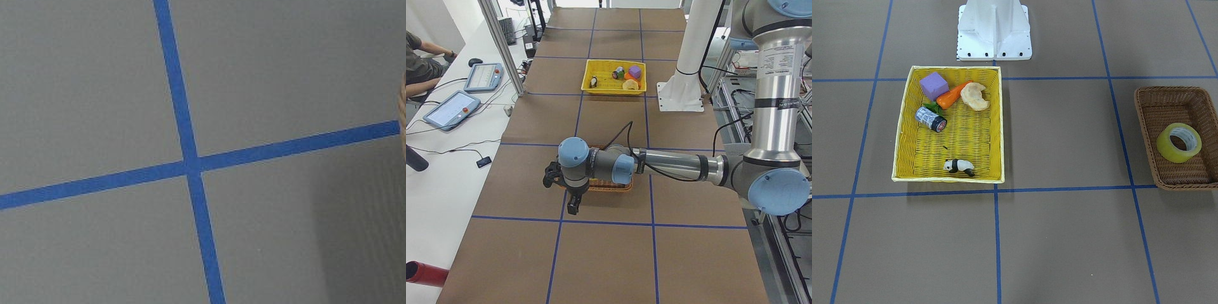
From where this photo was taken, how far away is point (291, 86) (millimetres)? No need to be exact. Digits only.
Answer:
376
What's the straight distance from point (101, 67) over to the tape seen at (191, 165) (millimetres)? No need to be exact. Digits only.
Answer:
96
How far off is the tape seen at (191, 165) from whoever took this picture (millimetres)? No need to be exact. Digits only.
Answer:
374
Estimate depth: point (101, 67). Give it in millimetres. No need to be exact. Digits only.
Answer:
385
How much is the distance from point (291, 86) to point (399, 145) (millimetres)? No need to be exact. Digits only.
Answer:
86
